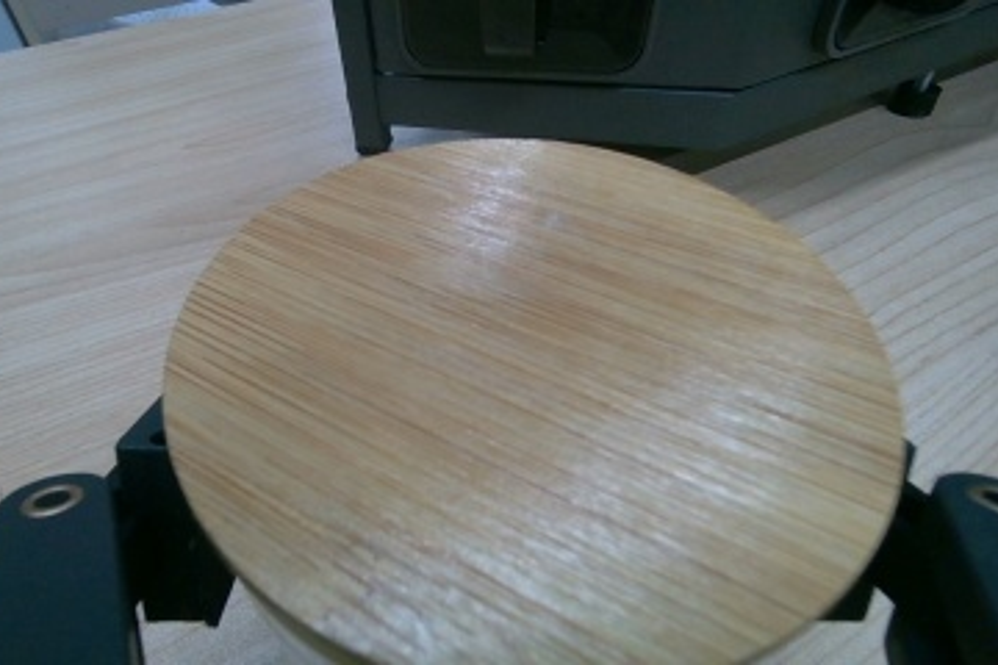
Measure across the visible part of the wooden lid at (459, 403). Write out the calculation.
Physical size ≈ 6.5 cm
Opposite edges: (164, 403), (899, 403)
Size in the image = 899 - 164 = 735 px
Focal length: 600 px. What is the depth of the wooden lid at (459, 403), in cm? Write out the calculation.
Distance from the camera = focal length · physical size / size in the image = 600 · 6.5 / 735 = 5.3 cm
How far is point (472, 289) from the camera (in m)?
0.06
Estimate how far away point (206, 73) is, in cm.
32.9
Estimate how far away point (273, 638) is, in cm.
12.4
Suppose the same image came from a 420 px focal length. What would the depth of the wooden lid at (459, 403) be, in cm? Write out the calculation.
Distance from the camera = focal length · physical size / size in the image = 420 · 6.5 / 735 = 3.7 cm
